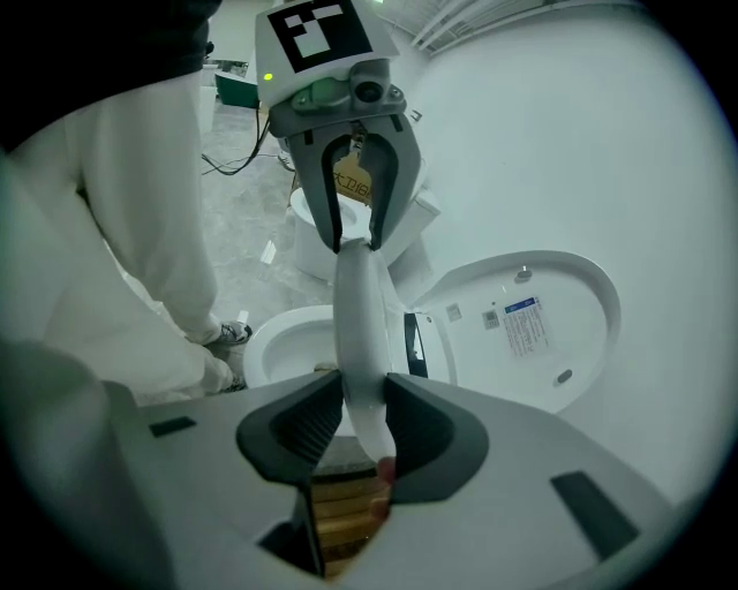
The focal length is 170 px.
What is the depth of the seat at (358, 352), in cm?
11.4
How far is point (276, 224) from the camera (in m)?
1.072
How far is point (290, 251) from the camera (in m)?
1.028
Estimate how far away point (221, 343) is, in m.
0.668
